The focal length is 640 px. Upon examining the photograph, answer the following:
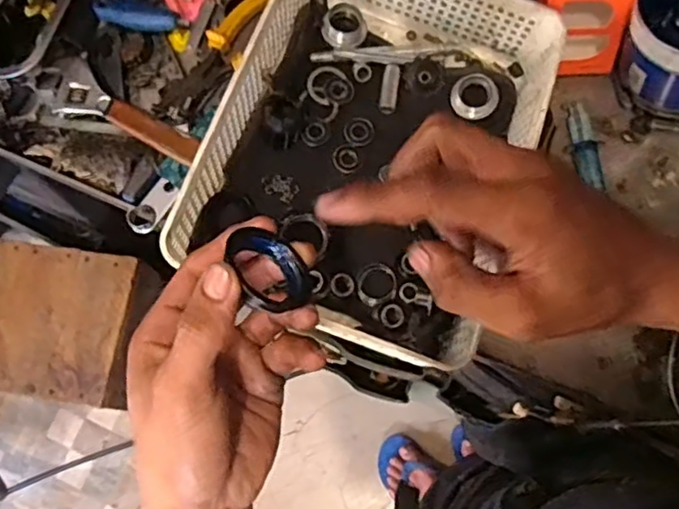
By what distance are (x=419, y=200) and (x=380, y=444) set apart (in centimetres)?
116.9

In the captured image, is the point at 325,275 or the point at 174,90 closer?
the point at 325,275

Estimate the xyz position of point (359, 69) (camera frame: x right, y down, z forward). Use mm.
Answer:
(19, -173, 587)

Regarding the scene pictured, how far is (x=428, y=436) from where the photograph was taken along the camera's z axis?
134.5cm

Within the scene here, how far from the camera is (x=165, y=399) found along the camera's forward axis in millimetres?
293

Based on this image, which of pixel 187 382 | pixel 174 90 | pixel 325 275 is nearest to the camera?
pixel 187 382

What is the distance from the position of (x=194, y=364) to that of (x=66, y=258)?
902mm

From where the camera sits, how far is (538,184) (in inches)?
10.67

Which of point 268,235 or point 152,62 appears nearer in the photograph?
point 268,235

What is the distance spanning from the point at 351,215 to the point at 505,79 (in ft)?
1.251

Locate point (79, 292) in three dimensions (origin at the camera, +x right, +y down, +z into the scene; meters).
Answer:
(-0.430, 0.061, 1.066)

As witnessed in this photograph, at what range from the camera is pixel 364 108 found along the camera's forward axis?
0.587 meters

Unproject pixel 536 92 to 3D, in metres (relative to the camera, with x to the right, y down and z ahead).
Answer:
(0.172, -0.142, 0.547)

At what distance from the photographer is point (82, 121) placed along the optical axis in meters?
0.632

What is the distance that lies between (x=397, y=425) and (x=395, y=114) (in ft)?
3.006

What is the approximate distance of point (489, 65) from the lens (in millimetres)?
618

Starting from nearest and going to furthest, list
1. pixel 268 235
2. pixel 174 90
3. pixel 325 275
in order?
1. pixel 268 235
2. pixel 325 275
3. pixel 174 90

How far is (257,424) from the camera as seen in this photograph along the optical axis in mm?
338

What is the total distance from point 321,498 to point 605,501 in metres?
1.061

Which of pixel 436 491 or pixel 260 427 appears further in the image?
pixel 436 491

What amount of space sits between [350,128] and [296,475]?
0.997 meters

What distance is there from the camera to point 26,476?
1447mm

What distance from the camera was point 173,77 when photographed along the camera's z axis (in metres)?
0.652
